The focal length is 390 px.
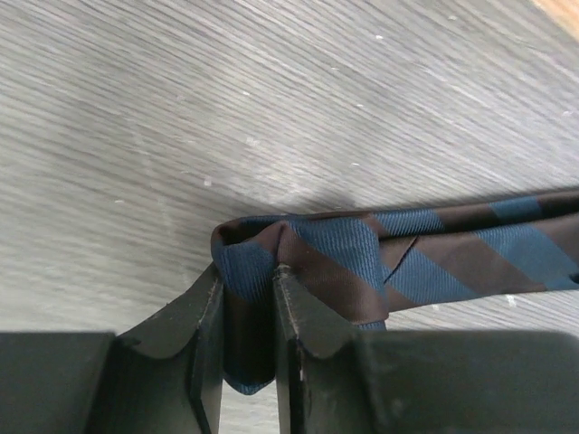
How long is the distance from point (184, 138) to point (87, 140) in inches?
1.30

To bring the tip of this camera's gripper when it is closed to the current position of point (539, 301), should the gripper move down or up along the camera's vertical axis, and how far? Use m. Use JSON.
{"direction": "down", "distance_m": 0.028}

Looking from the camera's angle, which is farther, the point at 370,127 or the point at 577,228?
the point at 577,228

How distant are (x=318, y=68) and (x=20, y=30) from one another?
0.100 m

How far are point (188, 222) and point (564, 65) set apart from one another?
181 millimetres

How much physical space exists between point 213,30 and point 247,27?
0.012 metres

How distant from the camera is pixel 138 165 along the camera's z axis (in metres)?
0.137

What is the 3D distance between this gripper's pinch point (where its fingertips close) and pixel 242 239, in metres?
0.012

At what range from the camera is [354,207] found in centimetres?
17.2

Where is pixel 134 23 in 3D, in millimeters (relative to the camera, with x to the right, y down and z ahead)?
(-50, -63, 123)

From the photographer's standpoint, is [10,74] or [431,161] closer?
[10,74]

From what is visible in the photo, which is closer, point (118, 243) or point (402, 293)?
point (118, 243)

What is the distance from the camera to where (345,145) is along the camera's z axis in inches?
6.36

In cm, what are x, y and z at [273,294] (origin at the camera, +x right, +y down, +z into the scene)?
(-0.5, 2.5, 12.5)

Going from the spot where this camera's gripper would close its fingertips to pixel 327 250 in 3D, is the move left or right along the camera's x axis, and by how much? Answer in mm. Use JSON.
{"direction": "right", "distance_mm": 31}

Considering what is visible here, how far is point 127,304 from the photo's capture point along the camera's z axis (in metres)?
0.150

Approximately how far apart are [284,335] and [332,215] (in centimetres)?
8.8

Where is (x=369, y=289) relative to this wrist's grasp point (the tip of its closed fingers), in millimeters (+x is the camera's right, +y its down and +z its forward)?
(48, 9, 11)

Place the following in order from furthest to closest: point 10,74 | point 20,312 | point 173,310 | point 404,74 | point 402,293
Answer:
point 402,293, point 404,74, point 20,312, point 10,74, point 173,310

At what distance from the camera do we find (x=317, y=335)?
0.078m

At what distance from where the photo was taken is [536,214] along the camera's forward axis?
203 millimetres

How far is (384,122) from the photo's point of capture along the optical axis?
0.539ft

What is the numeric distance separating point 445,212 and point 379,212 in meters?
0.033

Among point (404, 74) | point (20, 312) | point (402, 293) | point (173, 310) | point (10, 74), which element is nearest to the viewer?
point (173, 310)

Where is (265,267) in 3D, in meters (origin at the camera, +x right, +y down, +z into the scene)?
(-0.008, 0.017, 0.133)

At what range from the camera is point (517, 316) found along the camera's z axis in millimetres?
229

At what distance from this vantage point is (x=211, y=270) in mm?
128
